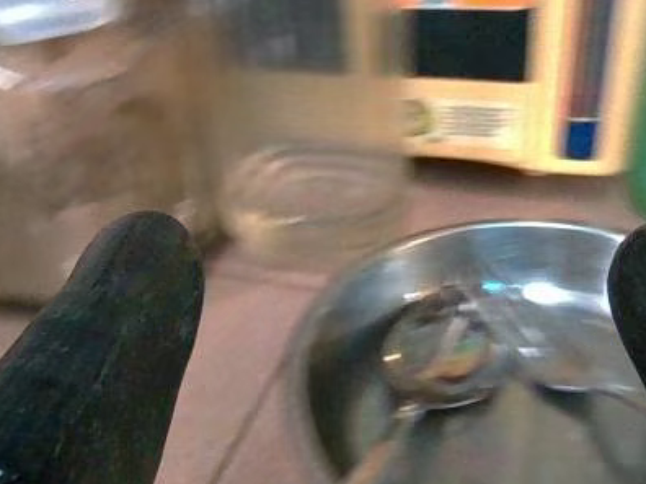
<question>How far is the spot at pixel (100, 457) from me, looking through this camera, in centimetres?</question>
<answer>I'd estimate 6.7 cm.</answer>
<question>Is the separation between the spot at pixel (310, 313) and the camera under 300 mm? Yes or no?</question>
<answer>Yes</answer>
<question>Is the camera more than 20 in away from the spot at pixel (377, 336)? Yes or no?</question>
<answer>No</answer>
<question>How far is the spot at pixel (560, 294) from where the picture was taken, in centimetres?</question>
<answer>The depth is 24.6 cm.</answer>
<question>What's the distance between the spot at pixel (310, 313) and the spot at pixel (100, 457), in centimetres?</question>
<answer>That's roughly 15.8 cm.</answer>
